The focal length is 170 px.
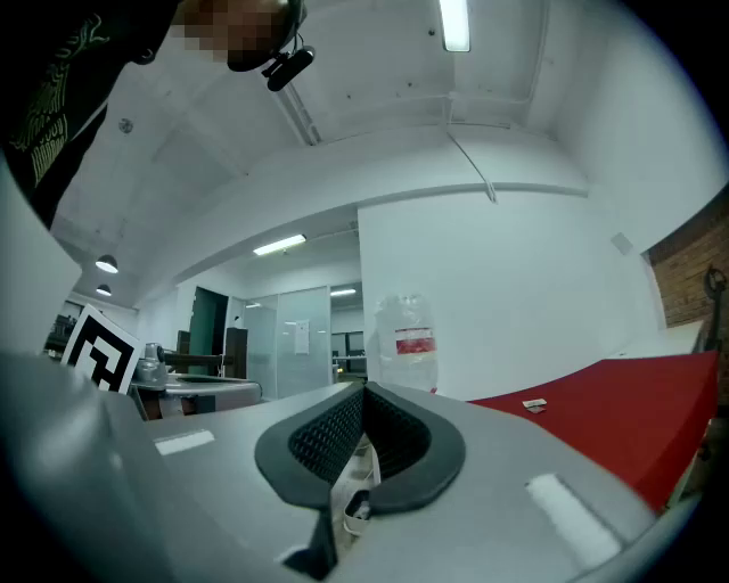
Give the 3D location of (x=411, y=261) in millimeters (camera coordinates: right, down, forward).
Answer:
(284, -201, 1012)

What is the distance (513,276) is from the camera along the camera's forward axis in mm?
828

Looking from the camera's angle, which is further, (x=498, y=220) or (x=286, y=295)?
(x=286, y=295)

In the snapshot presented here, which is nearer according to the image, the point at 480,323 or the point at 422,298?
the point at 422,298

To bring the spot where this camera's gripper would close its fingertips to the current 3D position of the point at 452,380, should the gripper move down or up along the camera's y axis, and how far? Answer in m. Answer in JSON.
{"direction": "down", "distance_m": 0.403}

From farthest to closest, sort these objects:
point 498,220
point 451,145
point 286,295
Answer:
1. point 286,295
2. point 451,145
3. point 498,220

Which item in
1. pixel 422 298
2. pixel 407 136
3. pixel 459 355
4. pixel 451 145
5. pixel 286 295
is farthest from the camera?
pixel 286 295

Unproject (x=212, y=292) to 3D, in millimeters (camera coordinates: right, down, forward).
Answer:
(-3518, -56, 3213)

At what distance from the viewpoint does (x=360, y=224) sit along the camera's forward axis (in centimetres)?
117.0

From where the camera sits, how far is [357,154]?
134.0 centimetres

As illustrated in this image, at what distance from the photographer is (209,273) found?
3105mm

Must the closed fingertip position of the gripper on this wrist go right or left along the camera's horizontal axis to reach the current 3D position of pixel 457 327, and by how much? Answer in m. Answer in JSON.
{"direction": "right", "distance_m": 0.506}

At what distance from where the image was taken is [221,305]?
11.308 feet

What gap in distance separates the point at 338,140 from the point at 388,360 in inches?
83.80

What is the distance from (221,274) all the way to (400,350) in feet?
14.667

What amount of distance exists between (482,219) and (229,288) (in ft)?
15.560

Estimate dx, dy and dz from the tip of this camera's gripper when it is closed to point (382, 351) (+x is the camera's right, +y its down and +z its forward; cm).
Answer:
(8.2, 19.4, 61.8)

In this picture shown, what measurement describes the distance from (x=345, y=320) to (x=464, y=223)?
12.676 feet

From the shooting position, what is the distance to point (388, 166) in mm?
1200

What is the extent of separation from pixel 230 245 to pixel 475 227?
2.174 meters

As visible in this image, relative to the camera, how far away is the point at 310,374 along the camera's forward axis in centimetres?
292.3

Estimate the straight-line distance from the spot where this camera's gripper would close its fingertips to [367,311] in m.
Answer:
0.900

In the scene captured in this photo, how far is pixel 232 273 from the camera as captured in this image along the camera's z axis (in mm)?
3603

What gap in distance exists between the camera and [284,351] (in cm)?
313.4

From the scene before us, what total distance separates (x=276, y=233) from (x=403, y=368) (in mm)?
1509

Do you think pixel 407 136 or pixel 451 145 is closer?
pixel 451 145

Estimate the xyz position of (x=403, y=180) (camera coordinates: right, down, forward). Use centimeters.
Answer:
(28.9, -84.7, 112.6)
